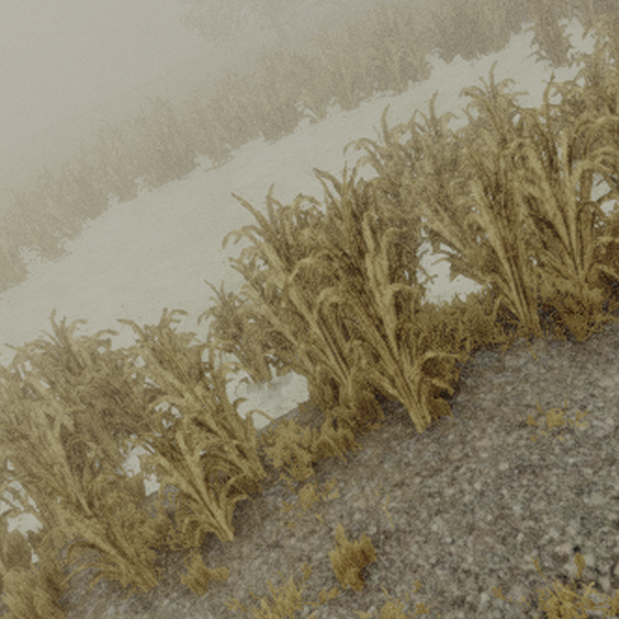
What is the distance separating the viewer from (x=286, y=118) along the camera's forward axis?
1607 cm

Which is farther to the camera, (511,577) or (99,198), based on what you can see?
(99,198)

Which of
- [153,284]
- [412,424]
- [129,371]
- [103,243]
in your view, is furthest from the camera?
[103,243]

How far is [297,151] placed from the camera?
16.1 m

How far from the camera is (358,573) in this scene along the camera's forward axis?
3.73 meters

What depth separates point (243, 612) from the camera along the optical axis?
3.96 metres

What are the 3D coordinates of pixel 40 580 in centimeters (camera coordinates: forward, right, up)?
(461, -208, -209)

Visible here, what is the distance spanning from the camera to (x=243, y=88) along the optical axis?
19.4 m

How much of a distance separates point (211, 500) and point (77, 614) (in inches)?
55.2

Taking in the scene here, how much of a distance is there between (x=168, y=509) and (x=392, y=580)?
2202 millimetres

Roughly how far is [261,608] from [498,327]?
282cm

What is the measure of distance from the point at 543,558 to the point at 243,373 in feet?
16.7

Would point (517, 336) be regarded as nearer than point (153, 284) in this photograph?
Yes

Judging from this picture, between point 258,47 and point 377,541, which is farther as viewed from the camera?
point 258,47

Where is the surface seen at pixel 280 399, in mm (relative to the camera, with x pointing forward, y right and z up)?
(6449, -318, -974)

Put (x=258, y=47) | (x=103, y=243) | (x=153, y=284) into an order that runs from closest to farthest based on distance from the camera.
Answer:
(x=153, y=284) < (x=103, y=243) < (x=258, y=47)

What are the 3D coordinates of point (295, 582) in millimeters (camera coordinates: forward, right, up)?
(3992, -97, -1816)

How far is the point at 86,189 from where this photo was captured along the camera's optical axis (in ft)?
53.4

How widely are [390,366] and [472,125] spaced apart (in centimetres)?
573

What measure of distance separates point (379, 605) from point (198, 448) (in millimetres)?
1514

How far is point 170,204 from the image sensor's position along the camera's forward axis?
16.9m

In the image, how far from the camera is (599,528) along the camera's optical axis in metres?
3.49

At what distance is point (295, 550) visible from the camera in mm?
4209
